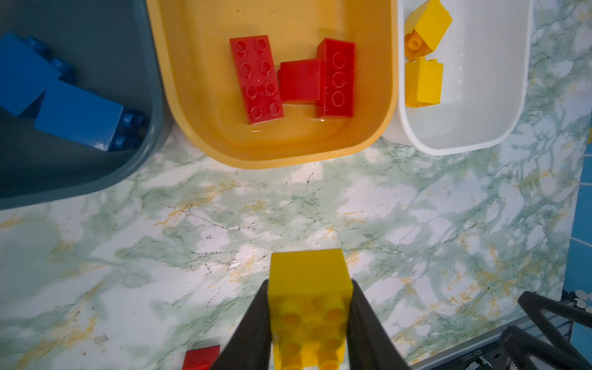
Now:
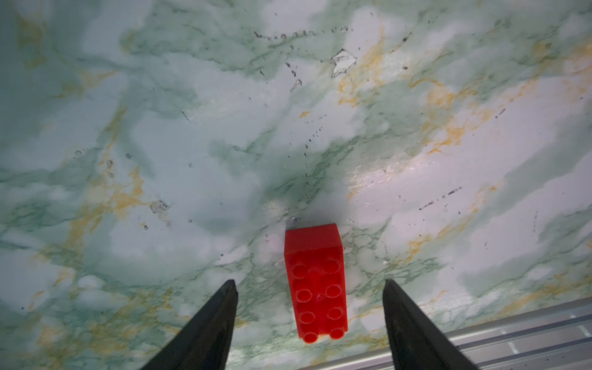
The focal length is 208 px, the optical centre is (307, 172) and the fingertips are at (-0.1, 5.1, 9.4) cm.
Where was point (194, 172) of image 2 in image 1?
[135, 317]
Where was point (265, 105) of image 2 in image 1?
[189, 282]
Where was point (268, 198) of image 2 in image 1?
[179, 332]
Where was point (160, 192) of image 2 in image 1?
[106, 330]
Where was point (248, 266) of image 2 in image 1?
out of view
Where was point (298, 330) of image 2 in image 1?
out of view
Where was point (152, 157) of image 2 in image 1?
[109, 309]
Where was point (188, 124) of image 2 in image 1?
[140, 290]
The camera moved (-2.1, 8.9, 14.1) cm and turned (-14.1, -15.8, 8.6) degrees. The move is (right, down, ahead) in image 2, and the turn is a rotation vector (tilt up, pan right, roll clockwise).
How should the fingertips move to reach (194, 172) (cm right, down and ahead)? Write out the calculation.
Same point in image 1: (135, 317)
Lens distortion: small, but non-square pixels can throw off triangulation
Depth ~ 11.2 cm
Right of the camera = (x - centre x) * depth / focal length = (194 - 307) * 11.2 / 208 = -6.1 cm
Down from the camera = (y - centre y) * depth / focal length = (172 - 172) * 11.2 / 208 = 0.0 cm
From the fingertips = (right, down, depth) - fingertips = (-6.1, 0.0, 11.2) - (-0.1, 5.1, 9.4) = (-6.0, -5.1, 1.8) cm
Is that point where the fingertips would close? no
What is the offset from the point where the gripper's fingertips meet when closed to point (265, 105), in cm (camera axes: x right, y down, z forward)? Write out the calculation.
Same point in image 1: (189, 282)
Lens distortion: small, but non-square pixels can throw off triangulation
Depth ~ 10.4 cm
Right of the camera ~ -2.1 cm
Down from the camera ~ -3.1 cm
From the fingertips = (right, down, depth) - fingertips = (-2.1, -3.1, 10.4) - (-0.1, 5.1, 9.4) = (-2.0, -8.2, 1.0) cm
Is that point where the fingertips would close? no
